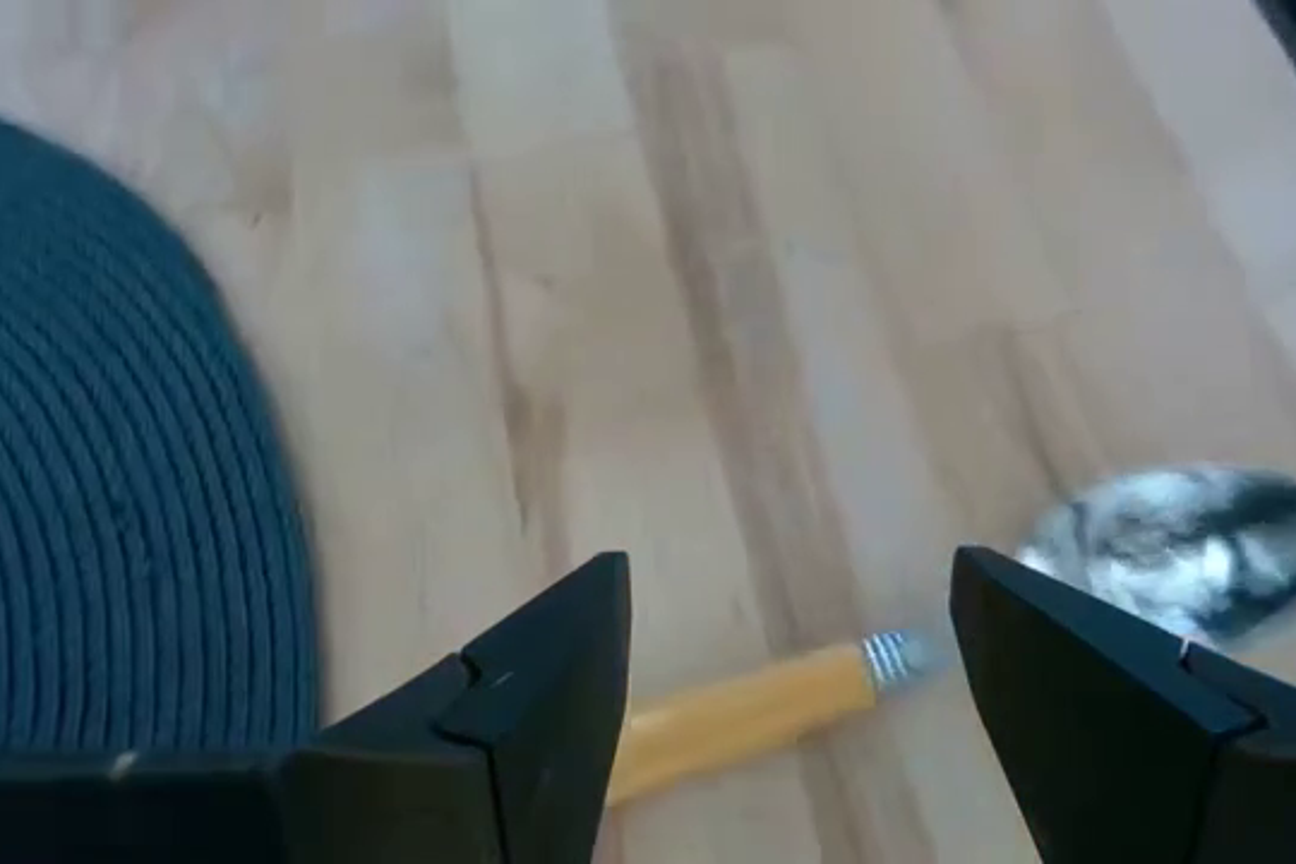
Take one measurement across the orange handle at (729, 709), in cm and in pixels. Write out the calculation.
Actual span ≈ 1.3 cm
Opposite edges: (721, 683), (745, 756)
Apparent span = √((745 − 721)² + (756 − 683)²) = 77 px
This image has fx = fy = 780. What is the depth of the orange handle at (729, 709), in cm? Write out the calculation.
Depth = focal length × actual span ÷ apparent span = 780 × 1.3 ÷ 77 = 13.2 cm
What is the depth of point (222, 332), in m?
0.172
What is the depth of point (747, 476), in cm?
16.3
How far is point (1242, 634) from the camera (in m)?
0.148
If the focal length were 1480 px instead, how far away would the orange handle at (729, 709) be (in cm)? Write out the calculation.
Depth = focal length × actual span ÷ apparent span = 1480 × 1.3 ÷ 77 = 25.0 cm
